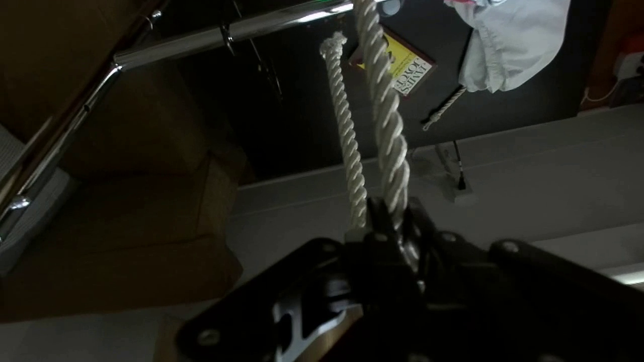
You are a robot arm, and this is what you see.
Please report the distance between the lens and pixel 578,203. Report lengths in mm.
Pixel 578,203 sits about 1217 mm away.
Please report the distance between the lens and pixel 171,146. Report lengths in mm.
Pixel 171,146 sits about 996 mm away.
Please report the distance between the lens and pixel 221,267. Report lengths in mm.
Pixel 221,267 sits about 1070 mm away.
